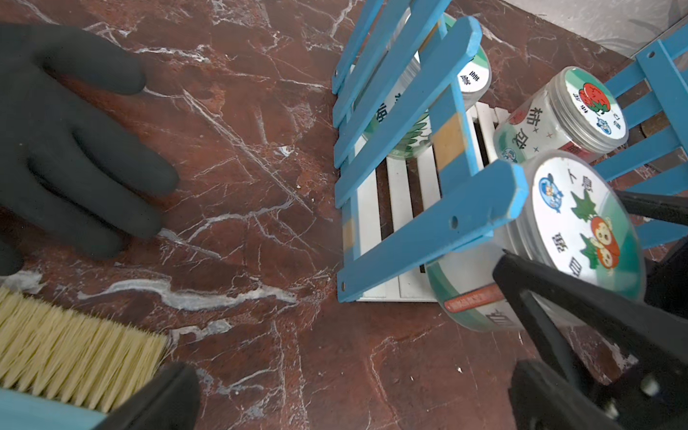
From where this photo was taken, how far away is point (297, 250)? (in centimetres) 25.0 cm
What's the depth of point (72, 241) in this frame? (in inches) 7.4 in
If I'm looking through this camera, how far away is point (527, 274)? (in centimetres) 14.5 cm
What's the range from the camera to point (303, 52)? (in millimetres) 324 mm
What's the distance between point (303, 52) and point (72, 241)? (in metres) 0.243 m
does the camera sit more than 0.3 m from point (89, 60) no
